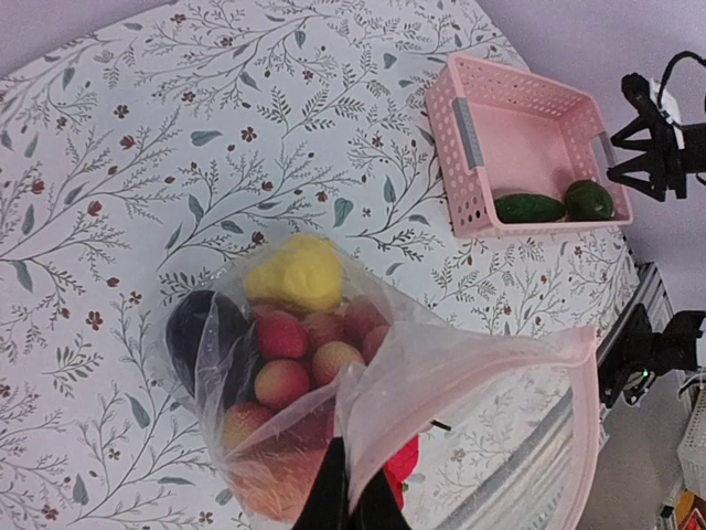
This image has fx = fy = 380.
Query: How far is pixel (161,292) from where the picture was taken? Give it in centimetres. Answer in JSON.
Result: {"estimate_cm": 30.9}
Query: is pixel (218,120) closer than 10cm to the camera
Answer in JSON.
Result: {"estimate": false}
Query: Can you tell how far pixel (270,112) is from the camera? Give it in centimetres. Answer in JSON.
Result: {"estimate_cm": 37.4}
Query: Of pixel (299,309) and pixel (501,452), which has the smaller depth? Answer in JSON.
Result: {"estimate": "pixel (299,309)"}
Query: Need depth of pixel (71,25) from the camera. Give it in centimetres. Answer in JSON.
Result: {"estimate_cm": 29.8}
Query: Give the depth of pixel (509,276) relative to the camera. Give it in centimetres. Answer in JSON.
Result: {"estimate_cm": 43.5}
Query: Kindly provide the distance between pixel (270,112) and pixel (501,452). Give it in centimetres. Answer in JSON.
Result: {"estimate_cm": 47.1}
